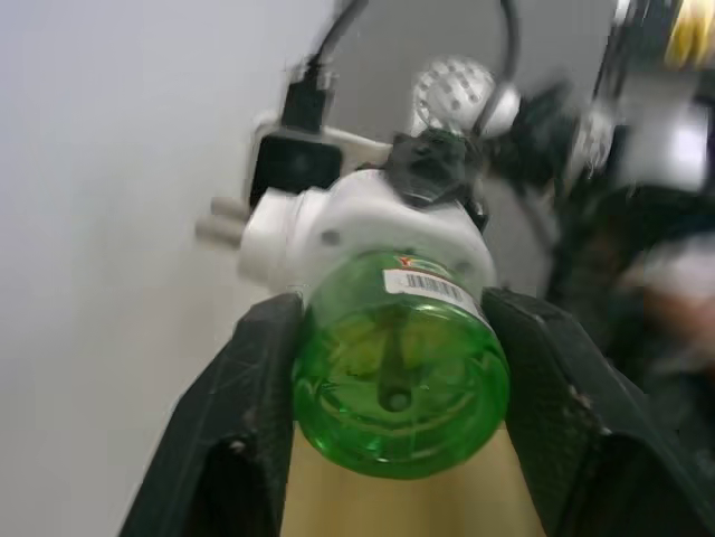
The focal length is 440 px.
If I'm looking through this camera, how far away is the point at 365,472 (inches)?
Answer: 3.3 inches.
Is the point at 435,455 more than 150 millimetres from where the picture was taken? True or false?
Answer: False.
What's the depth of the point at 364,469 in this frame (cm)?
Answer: 8.4 centimetres.
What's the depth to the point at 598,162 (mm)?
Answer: 266 millimetres.
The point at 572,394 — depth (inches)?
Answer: 2.4 inches.
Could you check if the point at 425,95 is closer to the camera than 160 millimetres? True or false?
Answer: False.
